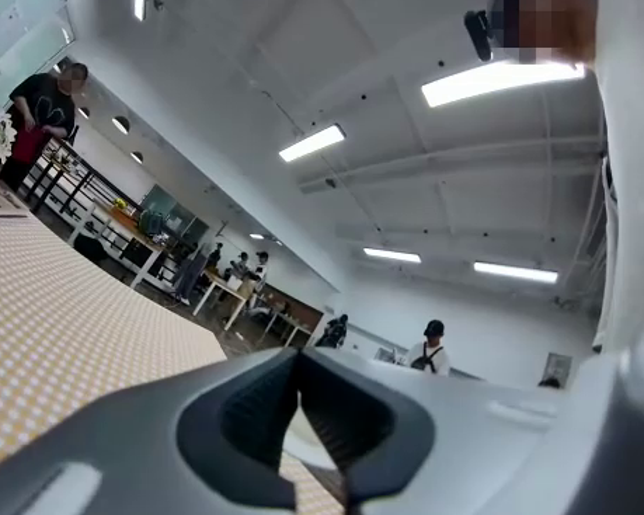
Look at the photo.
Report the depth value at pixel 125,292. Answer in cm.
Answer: 52.3cm
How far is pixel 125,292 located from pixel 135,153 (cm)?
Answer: 531.4cm
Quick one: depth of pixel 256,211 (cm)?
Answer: 378.2cm
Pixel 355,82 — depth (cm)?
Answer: 215.9cm
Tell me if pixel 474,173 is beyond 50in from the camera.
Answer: yes
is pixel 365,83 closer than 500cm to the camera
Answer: yes
